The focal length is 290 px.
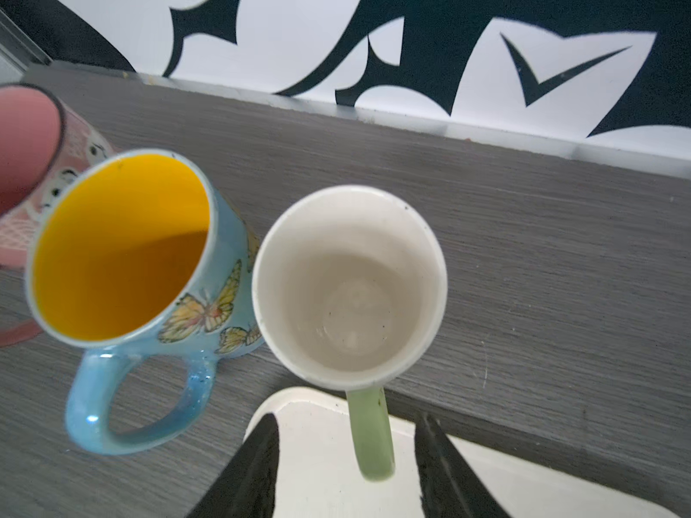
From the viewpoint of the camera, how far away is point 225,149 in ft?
0.938

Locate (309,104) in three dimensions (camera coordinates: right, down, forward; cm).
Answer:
(-4.0, -15.8, 32.0)

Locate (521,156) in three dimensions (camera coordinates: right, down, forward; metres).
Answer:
(0.154, -0.084, 0.254)

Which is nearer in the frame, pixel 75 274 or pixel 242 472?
pixel 242 472

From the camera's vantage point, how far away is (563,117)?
0.259 meters

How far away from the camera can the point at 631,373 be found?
0.193 meters

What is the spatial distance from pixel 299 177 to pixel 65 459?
0.267 m

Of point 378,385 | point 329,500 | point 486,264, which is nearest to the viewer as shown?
point 378,385

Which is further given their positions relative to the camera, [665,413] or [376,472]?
[665,413]

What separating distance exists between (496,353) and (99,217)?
0.252 metres

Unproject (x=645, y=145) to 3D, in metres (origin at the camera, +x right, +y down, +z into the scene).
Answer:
(0.265, -0.094, 0.258)

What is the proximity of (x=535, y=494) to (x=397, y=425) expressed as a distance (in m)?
0.087

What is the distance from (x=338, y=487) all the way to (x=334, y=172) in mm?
226

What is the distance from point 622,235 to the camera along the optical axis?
224 millimetres

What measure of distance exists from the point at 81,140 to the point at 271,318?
0.451ft

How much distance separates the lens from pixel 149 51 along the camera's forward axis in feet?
1.089

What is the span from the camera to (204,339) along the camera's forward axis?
147 millimetres

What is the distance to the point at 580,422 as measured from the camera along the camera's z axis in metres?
0.186

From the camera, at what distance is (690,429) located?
0.590 ft

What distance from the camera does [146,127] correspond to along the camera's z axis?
11.89 inches

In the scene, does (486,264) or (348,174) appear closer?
(486,264)

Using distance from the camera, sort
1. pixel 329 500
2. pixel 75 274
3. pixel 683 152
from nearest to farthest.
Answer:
pixel 75 274 < pixel 329 500 < pixel 683 152

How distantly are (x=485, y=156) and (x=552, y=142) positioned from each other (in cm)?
7.2
